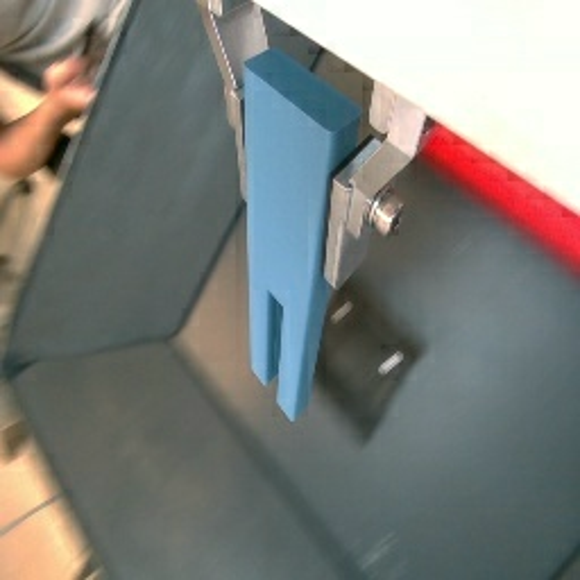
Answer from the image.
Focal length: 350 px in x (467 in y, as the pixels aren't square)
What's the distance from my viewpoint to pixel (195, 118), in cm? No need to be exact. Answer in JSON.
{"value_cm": 47}
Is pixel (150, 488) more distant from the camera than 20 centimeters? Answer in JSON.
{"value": true}
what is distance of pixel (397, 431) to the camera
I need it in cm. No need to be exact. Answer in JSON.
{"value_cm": 43}
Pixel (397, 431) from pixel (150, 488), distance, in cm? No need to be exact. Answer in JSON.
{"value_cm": 32}
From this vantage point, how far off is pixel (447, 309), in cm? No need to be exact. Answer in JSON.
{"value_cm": 41}
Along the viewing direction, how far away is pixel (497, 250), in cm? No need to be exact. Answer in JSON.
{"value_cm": 40}
